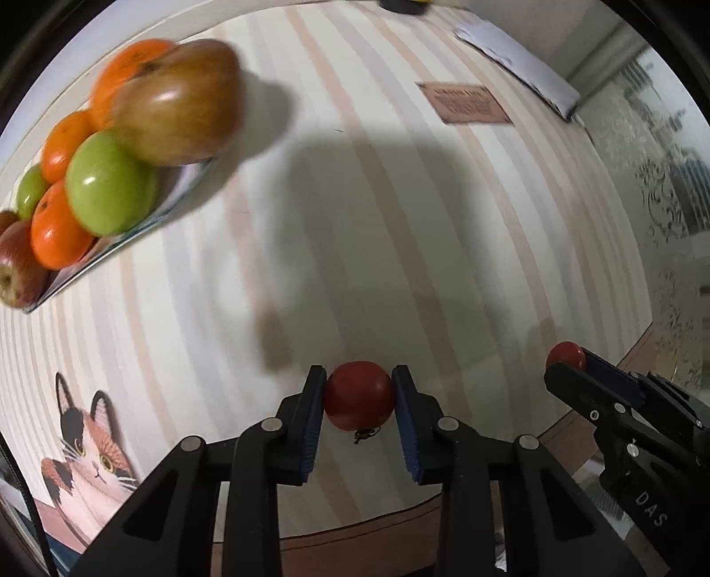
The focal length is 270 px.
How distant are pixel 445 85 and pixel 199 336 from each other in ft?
0.815

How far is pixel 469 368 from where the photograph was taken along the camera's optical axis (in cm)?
14.1

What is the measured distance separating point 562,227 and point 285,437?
8.58 inches

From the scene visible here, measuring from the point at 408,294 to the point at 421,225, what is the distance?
4.0 centimetres

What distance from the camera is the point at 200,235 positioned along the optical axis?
0.437ft

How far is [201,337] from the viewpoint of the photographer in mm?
129

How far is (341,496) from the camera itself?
0.421 feet

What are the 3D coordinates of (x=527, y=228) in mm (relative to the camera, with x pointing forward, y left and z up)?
(153, -115, 49)

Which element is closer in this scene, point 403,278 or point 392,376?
point 392,376

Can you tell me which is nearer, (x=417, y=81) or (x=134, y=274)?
(x=134, y=274)

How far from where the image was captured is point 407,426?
0.089 meters

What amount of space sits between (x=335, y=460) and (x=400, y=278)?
10.5 cm

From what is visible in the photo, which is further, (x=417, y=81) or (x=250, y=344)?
(x=417, y=81)

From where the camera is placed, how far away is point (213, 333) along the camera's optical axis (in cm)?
13.0

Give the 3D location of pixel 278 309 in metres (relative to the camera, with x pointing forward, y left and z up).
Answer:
(0.134, 0.040, -0.004)

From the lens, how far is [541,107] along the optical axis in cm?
17.1

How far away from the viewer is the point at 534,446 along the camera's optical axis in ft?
0.200
